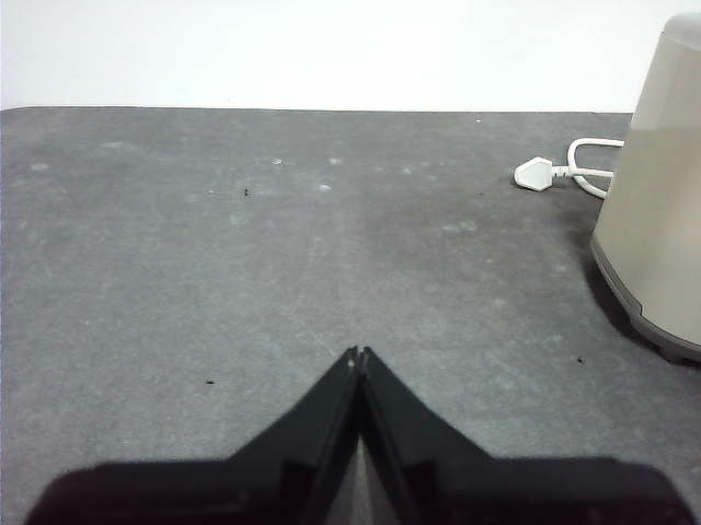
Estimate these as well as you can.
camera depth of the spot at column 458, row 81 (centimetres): 72.2
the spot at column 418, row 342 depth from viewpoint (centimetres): 30.6
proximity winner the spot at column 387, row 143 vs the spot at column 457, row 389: spot at column 457, row 389
